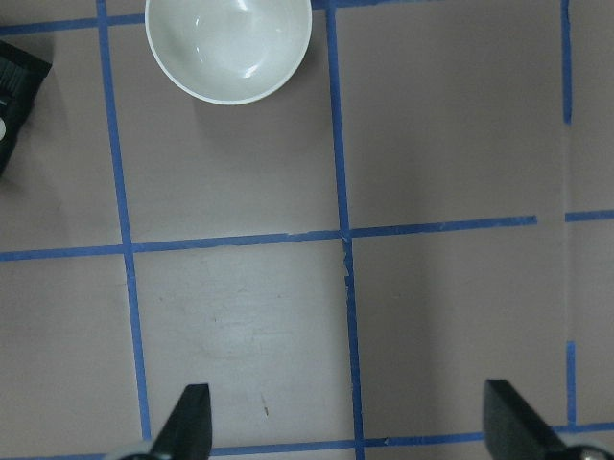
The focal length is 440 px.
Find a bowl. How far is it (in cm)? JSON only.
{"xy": [228, 52], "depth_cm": 46.5}
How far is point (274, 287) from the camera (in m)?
0.489
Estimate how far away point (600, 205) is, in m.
0.476
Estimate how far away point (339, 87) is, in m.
0.468
